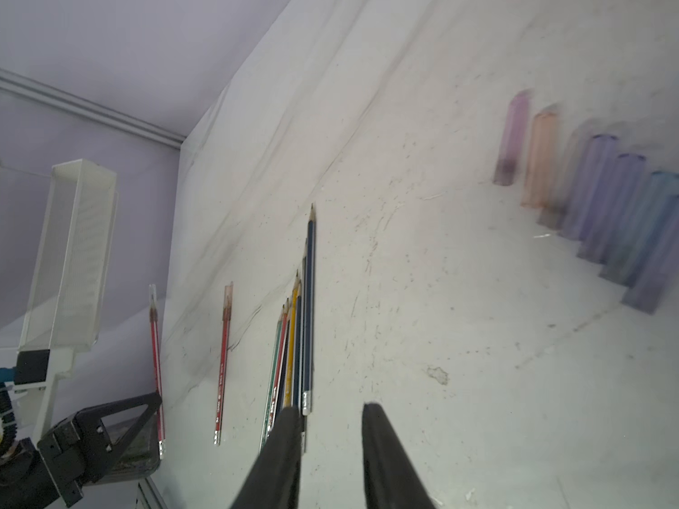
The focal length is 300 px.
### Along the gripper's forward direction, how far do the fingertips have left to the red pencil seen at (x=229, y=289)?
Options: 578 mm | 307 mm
307 mm

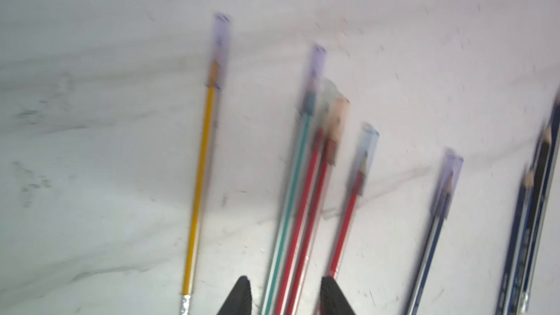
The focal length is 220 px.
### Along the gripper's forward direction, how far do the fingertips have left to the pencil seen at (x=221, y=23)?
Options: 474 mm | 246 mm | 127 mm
127 mm

